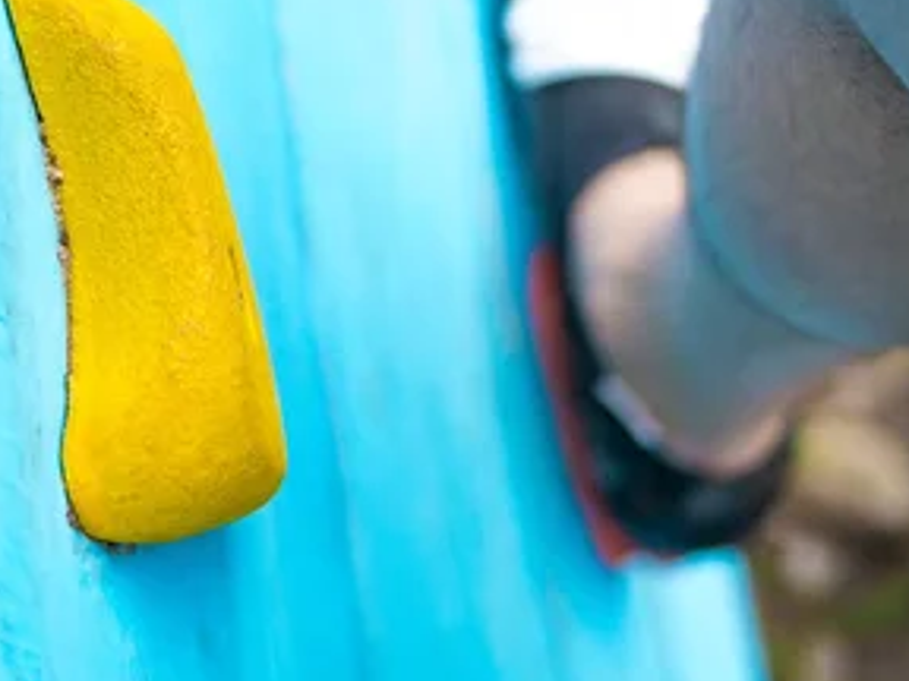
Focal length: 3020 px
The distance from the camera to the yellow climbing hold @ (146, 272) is 74.1cm.
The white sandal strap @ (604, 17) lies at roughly 106.5cm from the camera.
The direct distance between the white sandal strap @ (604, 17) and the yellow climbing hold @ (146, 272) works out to 35.8cm.
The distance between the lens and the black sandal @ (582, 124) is 103.3cm.
